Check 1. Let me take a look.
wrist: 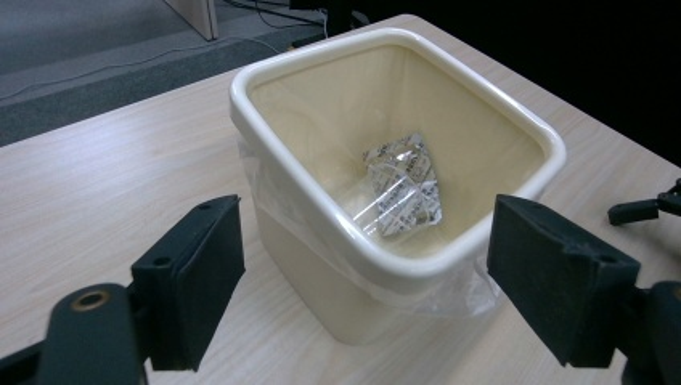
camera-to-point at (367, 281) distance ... 0.160m.
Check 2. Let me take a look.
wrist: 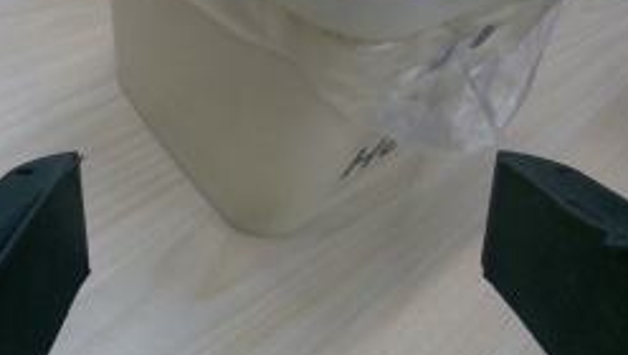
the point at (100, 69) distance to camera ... 0.288m.
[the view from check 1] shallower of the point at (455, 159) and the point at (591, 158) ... The point at (455, 159).
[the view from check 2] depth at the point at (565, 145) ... 0.354m.
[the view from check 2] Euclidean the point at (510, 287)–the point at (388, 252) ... 0.178m.
